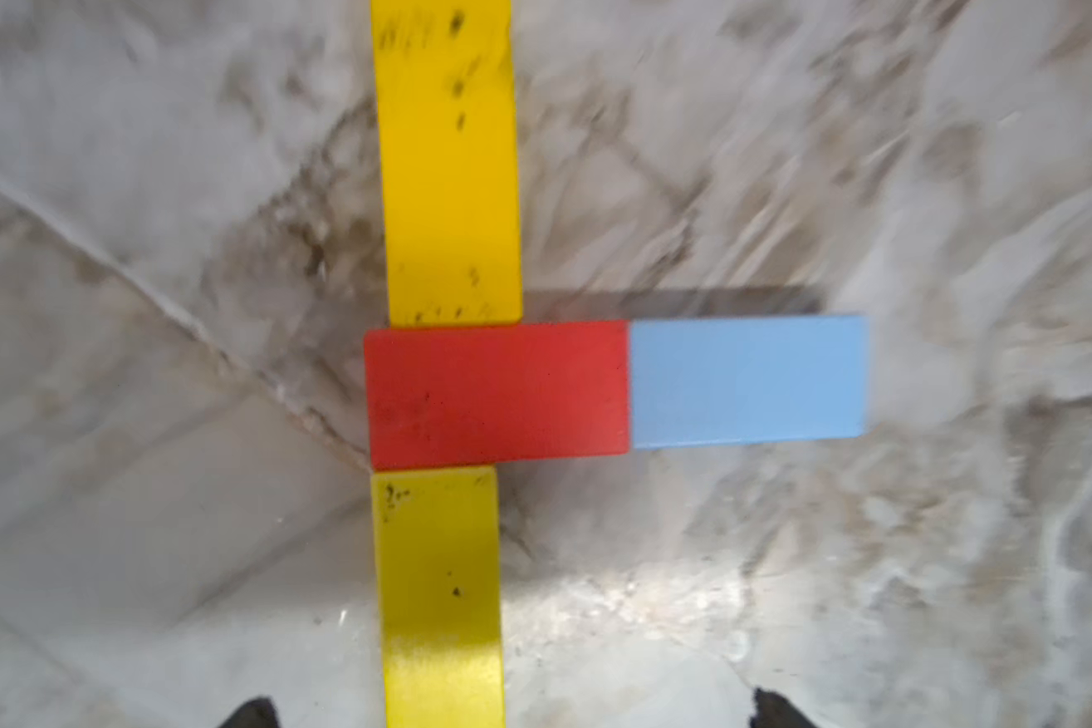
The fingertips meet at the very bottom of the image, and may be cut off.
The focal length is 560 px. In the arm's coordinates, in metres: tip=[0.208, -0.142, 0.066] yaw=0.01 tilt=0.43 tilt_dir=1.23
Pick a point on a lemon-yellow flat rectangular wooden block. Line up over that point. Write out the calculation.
Lemon-yellow flat rectangular wooden block: pixel (443, 660)
Going straight down, the gripper lands at: (487, 616)
Error right in the image ~ -0.011 m
Error up in the image ~ -0.010 m
Image right, in the arm's axes = (cos(yaw), sin(yaw)) = (cos(0.01), sin(0.01)) = (1.000, 0.010)
Image up, in the arm's axes = (-sin(yaw), cos(yaw)) = (-0.010, 1.000)
Move = error right * image right + error up * image up = -0.011 * (1.000, 0.010) + (-0.010) * (-0.010, 1.000) = (-0.011, -0.010) m
Target = tip + move = (0.208, -0.142) + (-0.011, -0.010) = (0.197, -0.152) m
Distance to move = sqrt((-0.011)**2 + (-0.010)**2) = 0.015 m
Already lined up (within 0.02 m)? 0.015 < 0.02, so yes
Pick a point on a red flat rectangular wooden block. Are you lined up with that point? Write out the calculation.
Red flat rectangular wooden block: pixel (497, 394)
Going straight down, the gripper lands at: (487, 616)
Error right in the image ~ 0.002 m
Error up in the image ~ 0.051 m
Image right, in the arm's axes = (cos(yaw), sin(yaw)) = (cos(0.01), sin(0.01)) = (1.000, 0.010)
Image up, in the arm's axes = (-sin(yaw), cos(yaw)) = (-0.010, 1.000)
Move = error right * image right + error up * image up = 0.002 * (1.000, 0.010) + 0.051 * (-0.010, 1.000) = (0.001, 0.051) m
Target = tip + move = (0.208, -0.142) + (0.001, 0.051) = (0.209, -0.091) m
Distance to move = sqrt(0.001**2 + 0.051**2) = 0.051 m
Lined up (within 0.02 m)? 0.051 >= 0.02, so no
